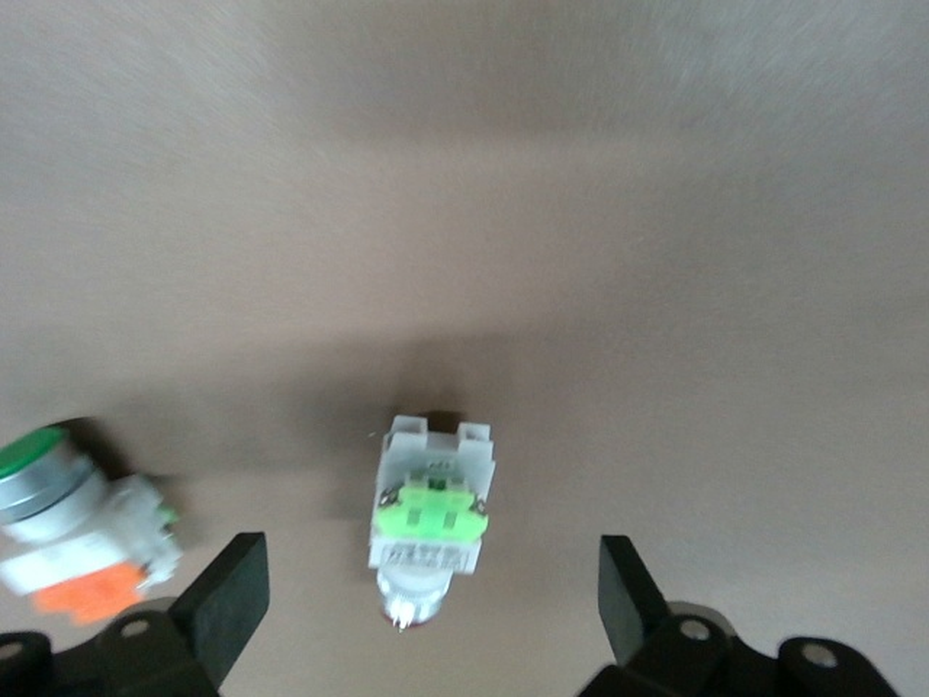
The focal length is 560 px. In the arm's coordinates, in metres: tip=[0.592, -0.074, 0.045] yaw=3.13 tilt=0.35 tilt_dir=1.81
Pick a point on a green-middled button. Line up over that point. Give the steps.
Green-middled button: at (34, 446)
Going straight down, the gripper lands at: (431, 519)
Error right in the picture ≈ -0.121 m
Error up in the picture ≈ 0.029 m
Picture right, in the arm's axes = (cos(yaw), sin(yaw)) = (cos(3.13), sin(3.13)) = (-1.000, 0.012)
Picture up, in the arm's axes = (-sin(yaw), cos(yaw)) = (-0.012, -1.000)
Move = error right × picture right + error up × picture up = -0.121 × (-1.000, 0.012) + 0.029 × (-0.012, -1.000) = (0.121, -0.030) m
Target = tip + move = (0.592, -0.074) + (0.121, -0.030) = (0.713, -0.104) m
Length of the move = √(0.121² + (-0.030)²) = 0.125 m
Lined up to begin with (within 0.02 m)? 0.125 ≥ 0.02, so no
